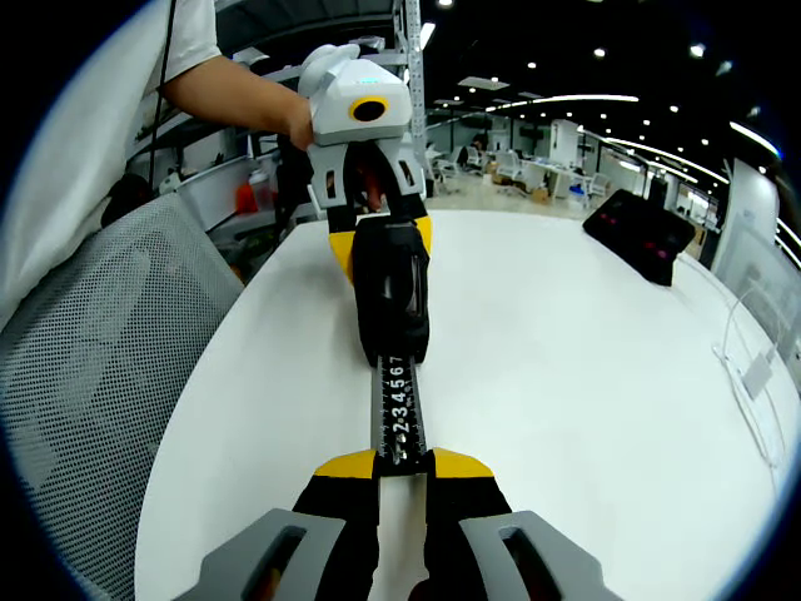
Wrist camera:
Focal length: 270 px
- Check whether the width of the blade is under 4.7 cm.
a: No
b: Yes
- b: Yes
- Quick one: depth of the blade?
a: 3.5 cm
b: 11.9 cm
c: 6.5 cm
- b: 11.9 cm
